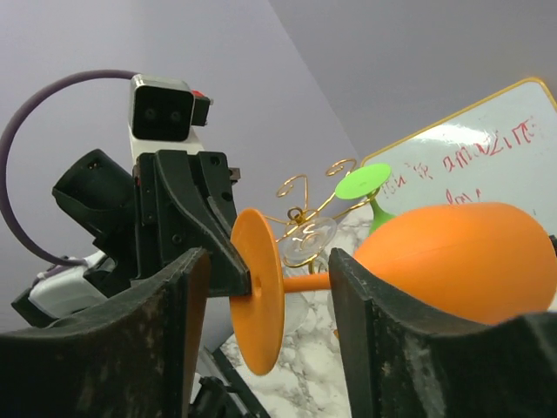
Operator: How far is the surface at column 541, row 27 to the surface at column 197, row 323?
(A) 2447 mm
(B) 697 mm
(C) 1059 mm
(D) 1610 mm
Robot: B
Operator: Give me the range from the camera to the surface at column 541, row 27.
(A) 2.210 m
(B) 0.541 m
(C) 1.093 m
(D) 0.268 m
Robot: B
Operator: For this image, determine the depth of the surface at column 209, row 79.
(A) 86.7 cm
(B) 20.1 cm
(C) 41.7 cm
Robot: A
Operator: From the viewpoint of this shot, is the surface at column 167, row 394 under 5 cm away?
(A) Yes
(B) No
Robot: B
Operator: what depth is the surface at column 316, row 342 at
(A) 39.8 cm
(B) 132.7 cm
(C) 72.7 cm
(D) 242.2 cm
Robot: C
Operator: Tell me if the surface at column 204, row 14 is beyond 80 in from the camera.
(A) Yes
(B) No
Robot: B
